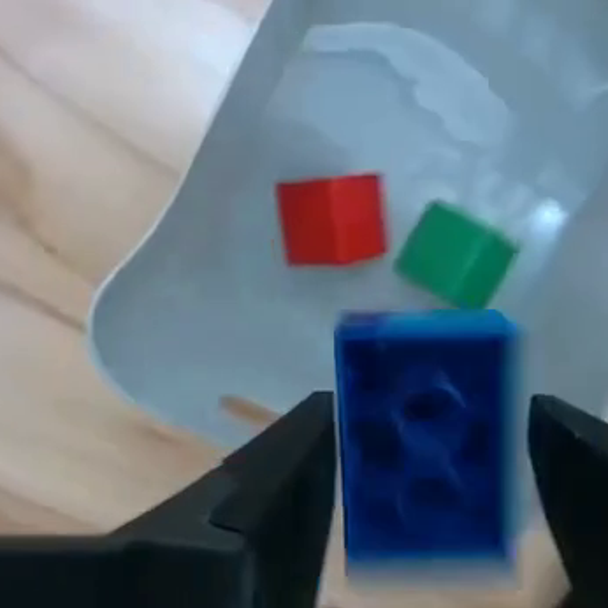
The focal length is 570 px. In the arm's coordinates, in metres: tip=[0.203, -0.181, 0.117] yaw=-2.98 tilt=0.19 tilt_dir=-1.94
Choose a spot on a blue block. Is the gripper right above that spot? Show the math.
Blue block: pixel (424, 361)
Spot straight below the gripper: (436, 410)
Offset right in the picture ≈ -0.002 m
Offset up in the picture ≈ 0.011 m
Picture right, in the arm's axes = (cos(yaw), sin(yaw)) = (cos(-2.98), sin(-2.98)) = (-0.987, -0.161)
Picture up, in the arm's axes = (-sin(yaw), cos(yaw)) = (0.161, -0.987)
Move = offset right × picture right + offset up × picture up = -0.002 × (-0.987, -0.161) + 0.011 × (0.161, -0.987) = (0.004, -0.011) m
Goal = tip + move = (0.203, -0.181) + (0.004, -0.011) = (0.207, -0.192) m
Length of the move = √(0.004² + (-0.011)²) = 0.012 m
Lined up (within 0.02 m)? 0.012 < 0.02, so yes
